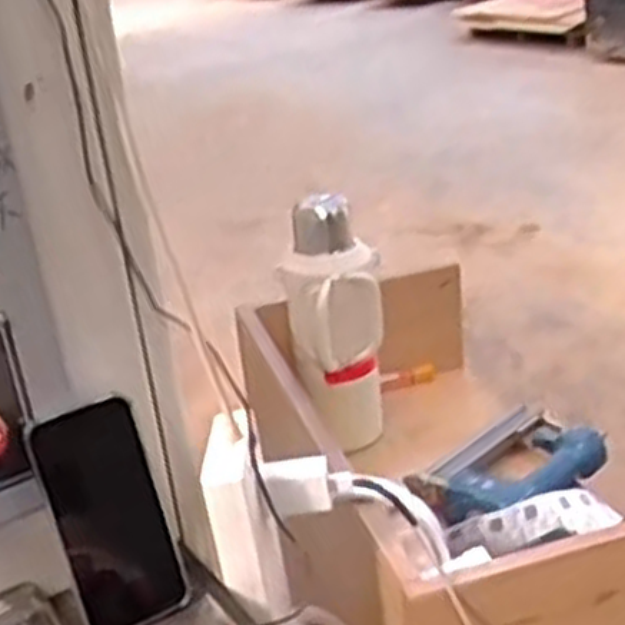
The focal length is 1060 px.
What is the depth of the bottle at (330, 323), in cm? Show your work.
Edge pixels: (322, 194), (345, 453)
True span ≈ 29.9 cm
Span in pixels = sqrt((345 - 322)^2 + (453 - 194)^2) = 260 px
Distance = focal length * true span / span in pixels = 1060 * 29.9 / 260 = 121.9 cm
